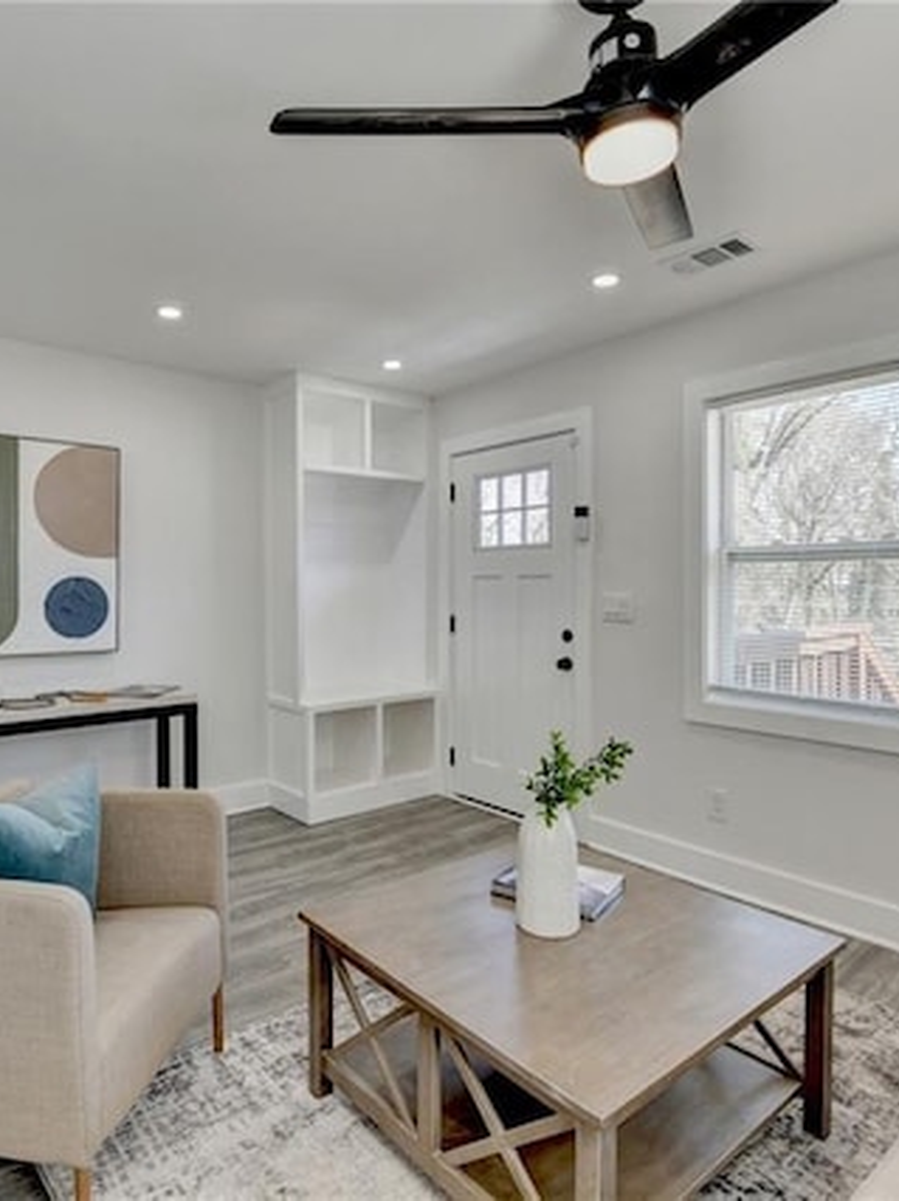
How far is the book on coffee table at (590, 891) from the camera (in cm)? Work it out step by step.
Edge pixels: (500, 871), (617, 902)
Physical span ~ 31.2 cm
Apparent span = sqrt((617 - 500)**2 + (902 - 871)**2) = 121 px
Focal length ~ 770 px
Distance from the camera = focal length * physical span / apparent span = 770 * 31.2 / 121 = 198.5 cm
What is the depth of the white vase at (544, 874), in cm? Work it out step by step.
Edge pixels: (539, 811), (546, 940)
Physical span ~ 29.8 cm
Apparent span = sqrt((546 - 539)**2 + (940 - 811)**2) = 129 px
Distance from the camera = focal length * physical span / apparent span = 770 * 29.8 / 129 = 177.9 cm
